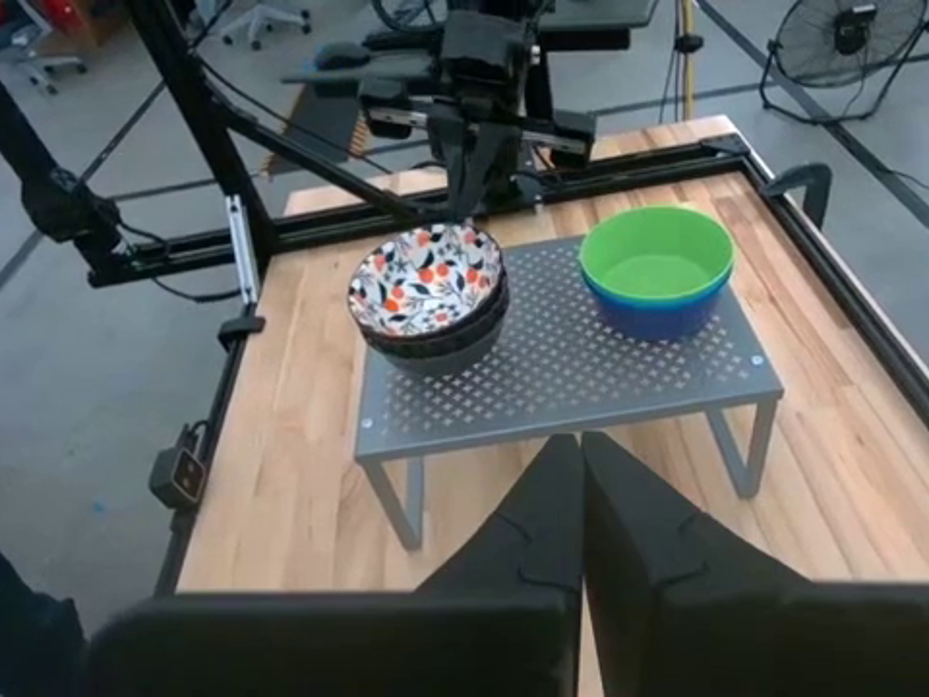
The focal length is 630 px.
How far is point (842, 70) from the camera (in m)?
2.54
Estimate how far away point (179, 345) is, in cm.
212.8
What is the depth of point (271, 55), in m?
3.78
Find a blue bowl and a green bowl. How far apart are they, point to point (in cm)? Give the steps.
Blue bowl: pixel (655, 320), depth ~ 47.2 cm
Green bowl: pixel (660, 250), depth ~ 52.6 cm
Gap in the image plane ~ 6.3 cm
Depth gap = 52.6 - 47.2 = 5.4 cm
Distance = sqrt(gap in the image plane**2 + depth gap**2) = sqrt(6.3**2 + 5.4**2) = 8.3 cm
